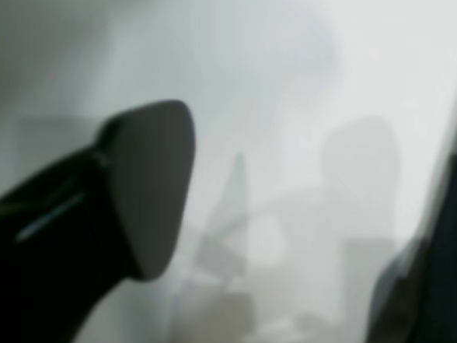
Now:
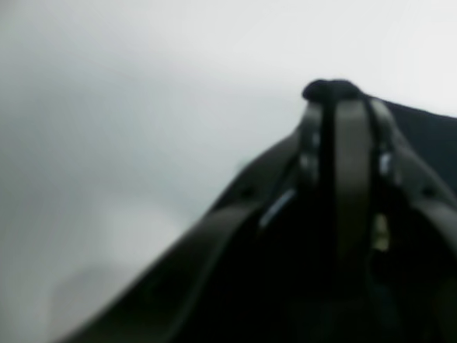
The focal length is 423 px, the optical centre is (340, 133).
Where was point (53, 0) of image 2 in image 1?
out of view
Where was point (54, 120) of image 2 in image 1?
[243, 88]
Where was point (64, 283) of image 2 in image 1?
[205, 265]
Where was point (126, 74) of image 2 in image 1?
[337, 62]
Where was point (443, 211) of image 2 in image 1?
on the gripper
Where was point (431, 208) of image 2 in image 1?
on the gripper
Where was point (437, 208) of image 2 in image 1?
on the gripper
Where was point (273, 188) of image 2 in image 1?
on the gripper
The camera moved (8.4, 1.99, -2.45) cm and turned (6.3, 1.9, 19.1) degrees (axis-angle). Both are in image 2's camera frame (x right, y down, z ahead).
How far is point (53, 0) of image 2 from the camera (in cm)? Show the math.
In image 1: out of view, so can't triangulate
Estimated depth ≈ 19.3 cm
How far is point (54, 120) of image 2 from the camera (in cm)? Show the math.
In image 1: (243, 88)
Lens distortion: small
Without the rotation = (243, 88) rotated by (-6.3, -1.9, -19.1) degrees = (227, 170)
Parallax in x = 227 - 54 = 173 px
Pixels from centre = 227 - 340 = -113 px
Depth = (focal length * move right - pixels from centre * move ahead) / parallax = (423 * 8.4 - (-113) * (-2.45)) / 173 = (3553.2 - 276.85) / 173 = 3276.35 / 173 = 18.9 cm
